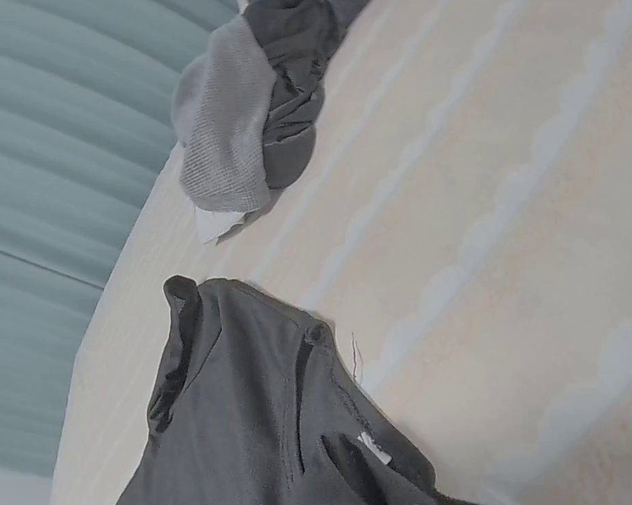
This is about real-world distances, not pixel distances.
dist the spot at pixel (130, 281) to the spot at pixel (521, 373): 85.7 centimetres
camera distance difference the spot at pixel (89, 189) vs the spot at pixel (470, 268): 117.3 centimetres
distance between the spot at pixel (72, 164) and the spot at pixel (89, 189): 12.8 centimetres
